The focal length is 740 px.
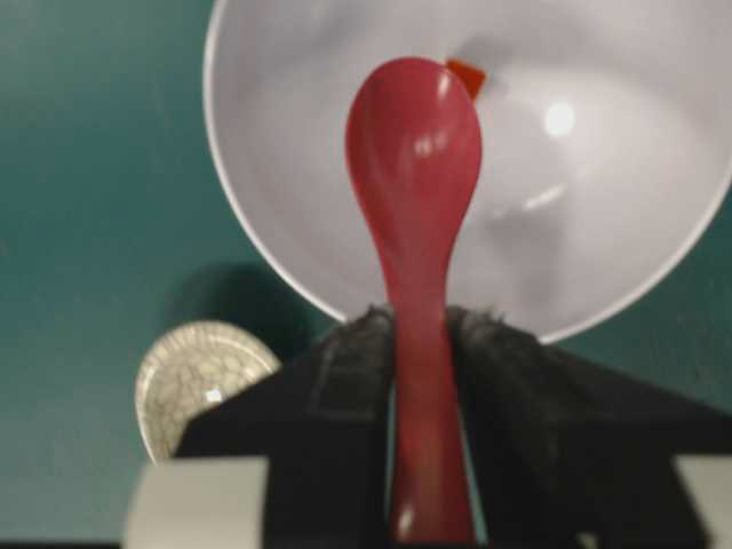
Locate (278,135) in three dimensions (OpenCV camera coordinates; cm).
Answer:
(-2.8, -5.1, 25.2)

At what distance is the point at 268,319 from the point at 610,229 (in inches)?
5.52

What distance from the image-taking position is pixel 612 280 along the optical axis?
22.5cm

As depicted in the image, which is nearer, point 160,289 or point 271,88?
point 271,88

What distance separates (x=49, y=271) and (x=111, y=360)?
0.046 m

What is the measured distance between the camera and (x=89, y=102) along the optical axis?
0.991 feet

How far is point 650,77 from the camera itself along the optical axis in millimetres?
237

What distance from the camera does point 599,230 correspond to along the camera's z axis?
242 mm

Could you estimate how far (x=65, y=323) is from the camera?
319mm

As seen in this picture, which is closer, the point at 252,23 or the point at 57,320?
the point at 252,23

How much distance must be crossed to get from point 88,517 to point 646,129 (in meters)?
0.281

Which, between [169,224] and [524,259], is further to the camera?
[169,224]

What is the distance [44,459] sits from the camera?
13.06 inches

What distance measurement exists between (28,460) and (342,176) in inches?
7.70

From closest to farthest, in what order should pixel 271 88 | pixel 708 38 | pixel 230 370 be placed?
1. pixel 708 38
2. pixel 271 88
3. pixel 230 370

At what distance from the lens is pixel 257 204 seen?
0.777 ft

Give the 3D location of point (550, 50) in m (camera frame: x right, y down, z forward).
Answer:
(0.067, -0.083, 0.262)

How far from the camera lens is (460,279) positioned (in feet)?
0.835

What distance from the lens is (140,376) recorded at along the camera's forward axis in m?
0.289

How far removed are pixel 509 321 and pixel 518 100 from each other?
3.36 inches

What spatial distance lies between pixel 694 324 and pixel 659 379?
0.025m

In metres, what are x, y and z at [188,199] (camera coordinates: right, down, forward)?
(-0.071, -0.035, 0.303)

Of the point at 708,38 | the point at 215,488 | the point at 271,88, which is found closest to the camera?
the point at 215,488
